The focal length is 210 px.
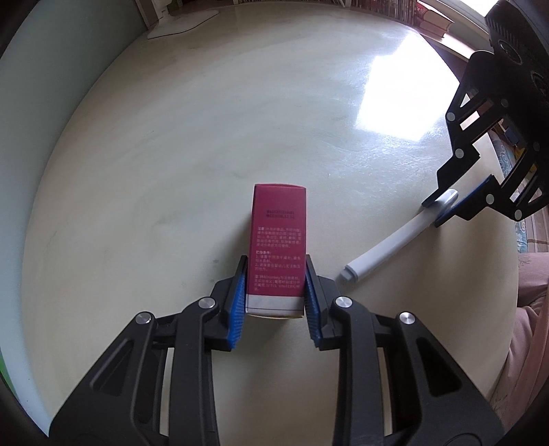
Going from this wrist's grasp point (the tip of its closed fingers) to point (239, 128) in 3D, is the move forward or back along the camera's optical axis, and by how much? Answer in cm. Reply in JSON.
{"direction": "forward", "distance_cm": 2.5}

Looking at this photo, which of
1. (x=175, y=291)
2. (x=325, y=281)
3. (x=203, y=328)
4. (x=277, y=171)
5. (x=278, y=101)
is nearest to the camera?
(x=203, y=328)

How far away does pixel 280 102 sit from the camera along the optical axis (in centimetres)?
16.4

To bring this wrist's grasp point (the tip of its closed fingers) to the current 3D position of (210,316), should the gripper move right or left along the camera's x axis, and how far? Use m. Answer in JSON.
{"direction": "left", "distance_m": 0.024}

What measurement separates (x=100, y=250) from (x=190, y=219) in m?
0.093

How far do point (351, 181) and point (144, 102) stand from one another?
0.234 m

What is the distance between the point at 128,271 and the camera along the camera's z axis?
0.406ft

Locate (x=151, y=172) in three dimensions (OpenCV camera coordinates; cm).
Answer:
(-10.0, -3.5, 14.9)

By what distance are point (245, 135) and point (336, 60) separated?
0.154m

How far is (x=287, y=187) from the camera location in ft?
0.350

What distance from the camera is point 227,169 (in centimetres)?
14.4

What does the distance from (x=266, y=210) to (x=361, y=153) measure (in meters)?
0.090

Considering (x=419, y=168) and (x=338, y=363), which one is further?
(x=419, y=168)

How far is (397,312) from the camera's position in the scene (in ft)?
0.346

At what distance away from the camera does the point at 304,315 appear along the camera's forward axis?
4.31 inches

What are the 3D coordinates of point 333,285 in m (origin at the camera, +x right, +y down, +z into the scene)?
(0.026, 0.031, 0.088)

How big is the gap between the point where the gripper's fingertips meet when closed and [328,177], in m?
0.071

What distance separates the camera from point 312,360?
10.1cm

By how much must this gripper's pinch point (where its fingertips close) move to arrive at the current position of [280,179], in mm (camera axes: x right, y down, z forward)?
(4, -58, 8)

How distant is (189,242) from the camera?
0.422 ft

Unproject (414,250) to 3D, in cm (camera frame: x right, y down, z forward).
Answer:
(9.3, 2.4, 11.7)

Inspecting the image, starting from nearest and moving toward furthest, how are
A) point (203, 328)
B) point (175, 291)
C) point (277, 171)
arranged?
point (203, 328)
point (175, 291)
point (277, 171)

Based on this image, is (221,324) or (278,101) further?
(278,101)

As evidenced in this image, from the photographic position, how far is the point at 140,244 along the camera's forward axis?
0.426ft

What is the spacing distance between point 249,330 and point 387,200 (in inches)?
4.78

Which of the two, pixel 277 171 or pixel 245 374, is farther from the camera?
pixel 277 171

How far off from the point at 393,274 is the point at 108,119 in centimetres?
33.4
